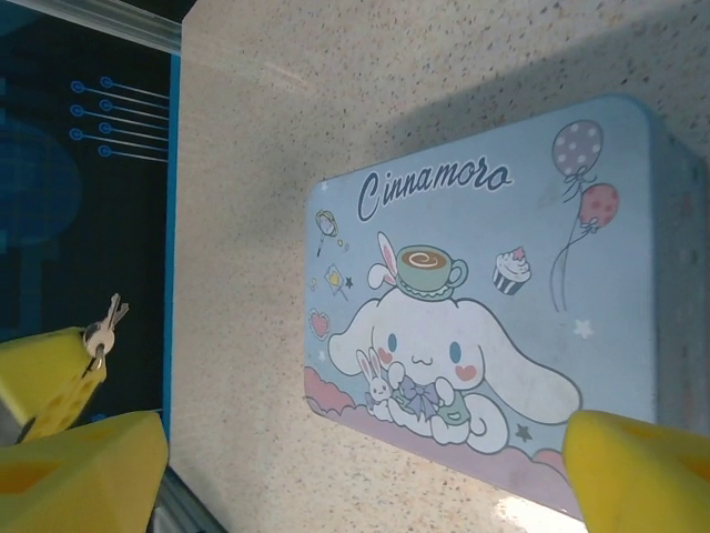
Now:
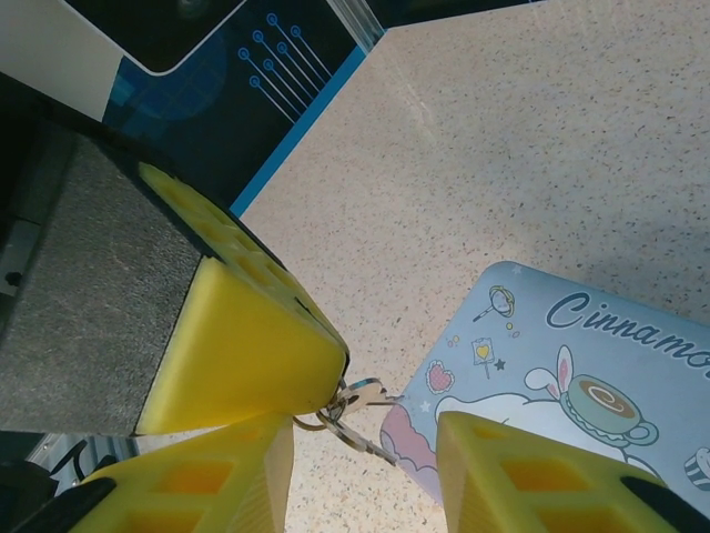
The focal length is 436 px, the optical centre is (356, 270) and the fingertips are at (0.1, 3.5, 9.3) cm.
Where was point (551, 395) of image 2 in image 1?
[390, 284]
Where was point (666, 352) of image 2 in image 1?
[442, 185]
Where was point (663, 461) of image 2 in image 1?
[480, 288]
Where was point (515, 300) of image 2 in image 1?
[334, 216]
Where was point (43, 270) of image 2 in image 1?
out of view
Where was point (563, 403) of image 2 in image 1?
[400, 285]
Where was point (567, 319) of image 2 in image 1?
[371, 206]
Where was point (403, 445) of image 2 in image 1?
[324, 400]
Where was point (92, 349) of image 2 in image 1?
out of view
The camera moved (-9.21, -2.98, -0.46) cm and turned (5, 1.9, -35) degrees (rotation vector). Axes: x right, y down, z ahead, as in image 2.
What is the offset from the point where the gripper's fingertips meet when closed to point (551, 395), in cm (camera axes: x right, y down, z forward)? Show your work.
Same point in image 1: (390, 284)
Lens distortion: small
Without the rotation = (390, 284) rotated by (-5, -1.9, 35) degrees = (351, 333)
Disparity in x = 351 - 551 = -200 px
Pixels from centre = 351 - 356 = -5 px
Depth = (focal length · move right - pixels from centre · move ahead) / disparity = (436 · (-9.21) - (-5) · (-0.46)) / (-200) = (-4015.56 - 2.3) / (-200) = -4017.86 / (-200) = 20.1 cm
Right of the camera = (x - centre x) · depth / focal length = (551 - 356) · 20.1 / 436 = 9.0 cm
Down from the camera = (y - centre y) · depth / focal length = (395 - 270) · 20.1 / 436 = 5.8 cm
Offset = (right, down, depth) - fingertips = (9.0, 5.8, 20.1) - (0.1, 3.5, 9.3) = (8.9, 2.3, 10.8) cm
Is that point where the fingertips would close? no
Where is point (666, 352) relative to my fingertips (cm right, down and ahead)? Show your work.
Same point in image 1: (442, 185)
Lens distortion: small
Without the rotation = (442, 185) rotated by (-5, -1.9, 35) degrees = (449, 281)
Disparity in x = 449 - 666 = -217 px
Pixels from centre = 449 - 356 = 93 px
Depth = (focal length · move right - pixels from centre · move ahead) / disparity = (436 · (-9.21) - 93 · (-0.46)) / (-217) = (-4015.56 - (-42.78)) / (-217) = -3972.78 / (-217) = 18.3 cm
Right of the camera ≈ 13.2 cm
Down from the camera ≈ 3.5 cm
Offset = (right, down, depth) - fingertips = (13.2, 3.5, 18.3) - (0.1, 3.5, 9.3) = (13.1, 0.0, 9.0) cm
Is that point where the fingertips would close? no
